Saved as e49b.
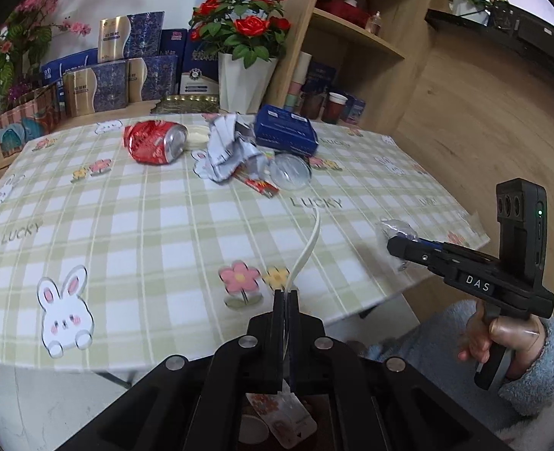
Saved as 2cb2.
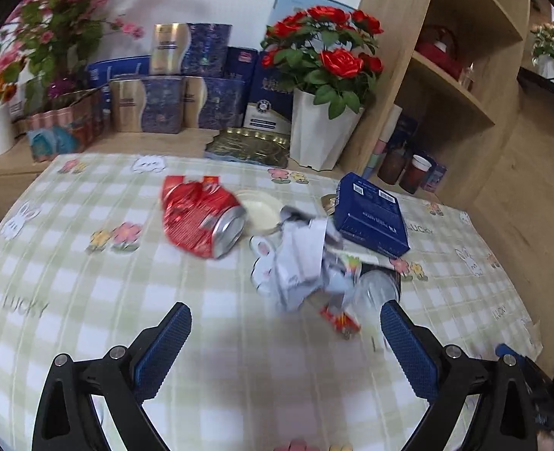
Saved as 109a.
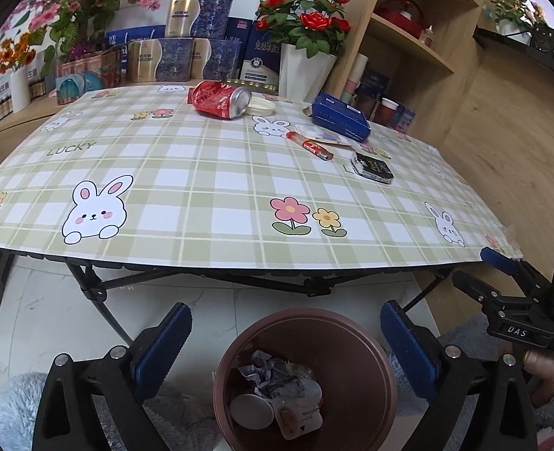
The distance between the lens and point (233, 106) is 34.8 centimeters.
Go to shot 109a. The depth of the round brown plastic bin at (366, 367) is 31.4 centimeters.
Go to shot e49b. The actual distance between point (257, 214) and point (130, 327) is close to 20.6 centimeters.
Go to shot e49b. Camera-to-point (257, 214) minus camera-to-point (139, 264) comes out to 9.7 centimeters.
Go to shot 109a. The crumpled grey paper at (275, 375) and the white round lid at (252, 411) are 9.4 centimeters apart.
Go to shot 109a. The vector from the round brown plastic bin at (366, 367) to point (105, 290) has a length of 44.5 centimeters.
